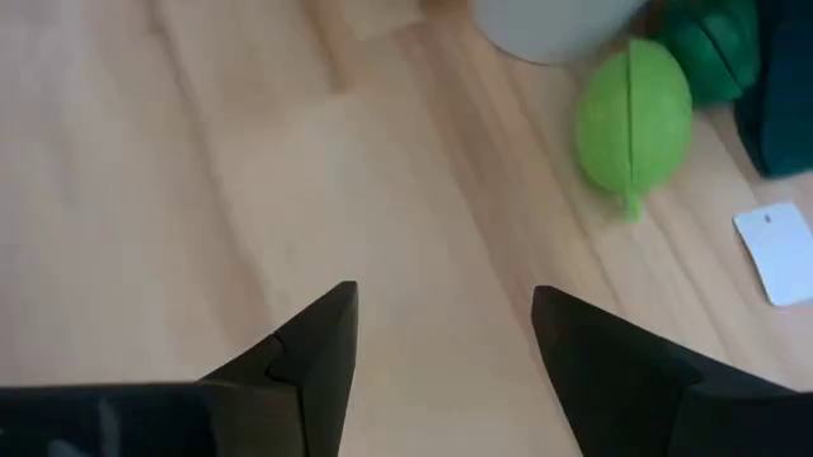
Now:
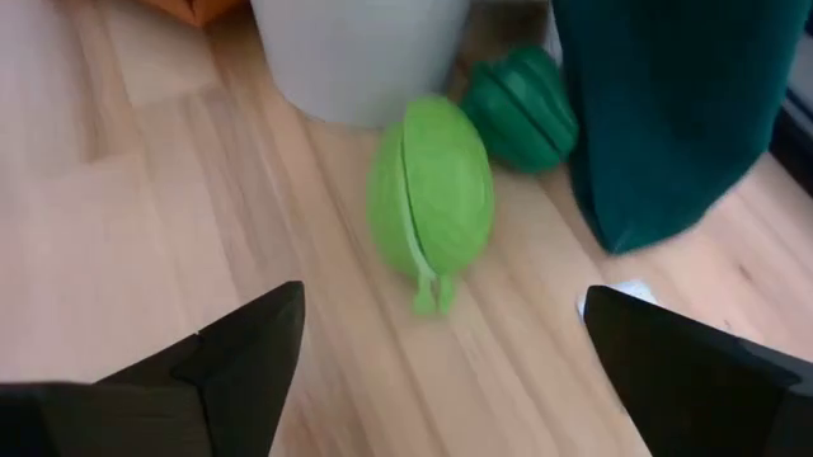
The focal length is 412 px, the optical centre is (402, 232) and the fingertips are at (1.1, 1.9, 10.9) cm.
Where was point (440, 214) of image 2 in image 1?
[652, 143]
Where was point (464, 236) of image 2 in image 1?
[664, 161]
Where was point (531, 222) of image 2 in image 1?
[698, 150]
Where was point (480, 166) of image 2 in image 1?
[684, 99]
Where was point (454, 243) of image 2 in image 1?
[658, 167]
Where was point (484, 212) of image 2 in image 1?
[682, 140]
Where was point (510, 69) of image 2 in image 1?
[712, 10]
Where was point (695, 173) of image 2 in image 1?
out of view
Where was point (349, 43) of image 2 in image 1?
out of view
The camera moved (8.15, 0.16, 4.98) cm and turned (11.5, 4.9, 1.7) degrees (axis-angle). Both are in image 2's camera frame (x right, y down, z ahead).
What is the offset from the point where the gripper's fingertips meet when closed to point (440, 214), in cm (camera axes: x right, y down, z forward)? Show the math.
Match in image 1: (652, 143)
Lens distortion: small
With the camera's turn undone = (652, 143) rotated by (-11.5, -4.9, -1.7) degrees = (600, 223)
Disparity in x = 600 - 440 = 160 px
Pixels from centre = 600 - 402 = 198 px
Depth = (focal length * move right - pixels from centre * move ahead) / disparity = (412 * 8.15 - 198 * 4.98) / 160 = (3357.8 - 986.04) / 160 = 2371.76 / 160 = 14.8 cm
Right of the camera = (x - centre x) * depth / focal length = (440 - 402) * 14.8 / 412 = 1.4 cm
Down from the camera = (y - centre y) * depth / focal length = (214 - 232) * 14.8 / 412 = -0.6 cm
Offset = (right, down, depth) - fingertips = (1.4, -0.6, 14.8) - (1.1, 1.9, 10.9) = (0.3, -2.5, 3.9) cm
Is that point where the fingertips would close? no
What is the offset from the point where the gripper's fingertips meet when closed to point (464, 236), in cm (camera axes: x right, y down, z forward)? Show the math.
Match in image 1: (664, 161)
Lens distortion: small
With the camera's turn undone = (664, 161) rotated by (-11.5, -4.9, -1.7) degrees = (613, 239)
Disparity in x = 613 - 464 = 149 px
Pixels from centre = 613 - 402 = 211 px
Depth = (focal length * move right - pixels from centre * move ahead) / disparity = (412 * 8.15 - 211 * 4.98) / 149 = (3357.8 - 1050.78) / 149 = 2307.02 / 149 = 15.5 cm
Right of the camera = (x - centre x) * depth / focal length = (464 - 402) * 15.5 / 412 = 2.3 cm
Down from the camera = (y - centre y) * depth / focal length = (236 - 232) * 15.5 / 412 = 0.2 cm
Offset = (right, down, depth) - fingertips = (2.3, 0.2, 15.5) - (1.1, 1.9, 10.9) = (1.2, -1.7, 4.6) cm
Is that point where the fingertips would close? no
